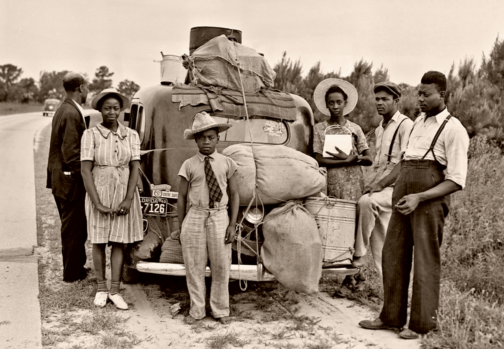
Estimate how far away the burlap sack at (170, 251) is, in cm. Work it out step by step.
Opposite edges: (170, 236), (170, 263)
Physical size ≈ 25.8 cm
Size in pixels = 263 - 236 = 27 px
Focal length ≈ 500 px
Depth = focal length * physical size / size in pixels = 500 * 25.8 / 27 = 477.8 cm
